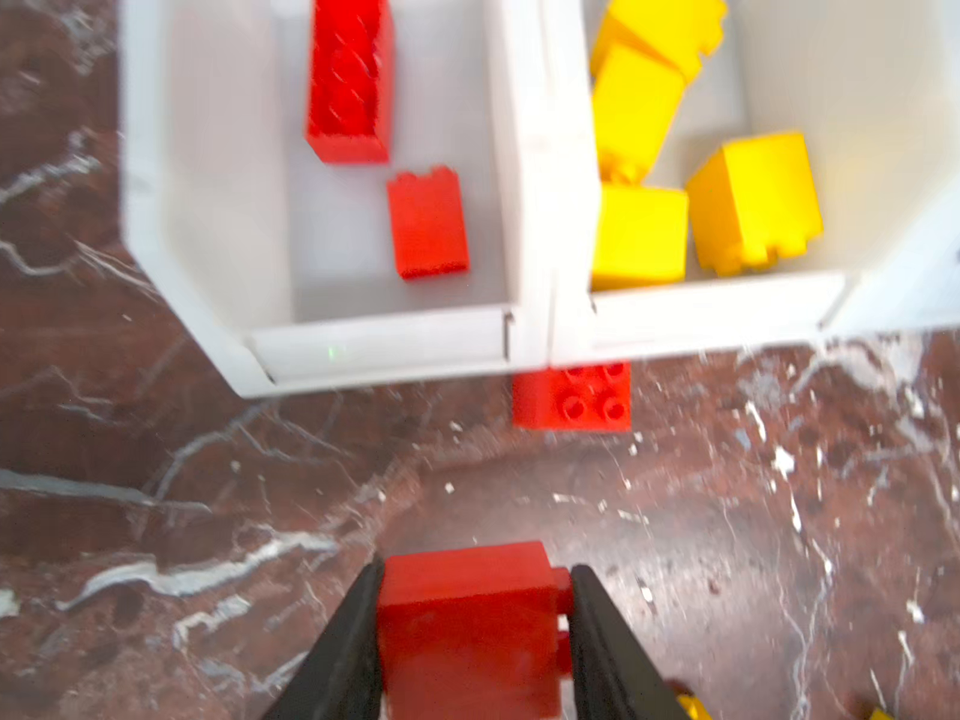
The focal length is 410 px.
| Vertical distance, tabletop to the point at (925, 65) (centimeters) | 7.4 |
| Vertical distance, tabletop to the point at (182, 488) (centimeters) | 0.0 |
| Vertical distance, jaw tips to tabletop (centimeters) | 9.0 |
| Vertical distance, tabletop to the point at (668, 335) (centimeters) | 3.6 |
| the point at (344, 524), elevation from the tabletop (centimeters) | 0.0 |
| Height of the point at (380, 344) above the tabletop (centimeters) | 4.1 |
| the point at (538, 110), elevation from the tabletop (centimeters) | 7.9 |
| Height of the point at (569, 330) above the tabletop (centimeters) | 4.4 |
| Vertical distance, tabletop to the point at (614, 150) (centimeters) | 3.5 |
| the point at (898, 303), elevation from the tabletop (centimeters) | 4.3 |
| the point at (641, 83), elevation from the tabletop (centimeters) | 3.5 |
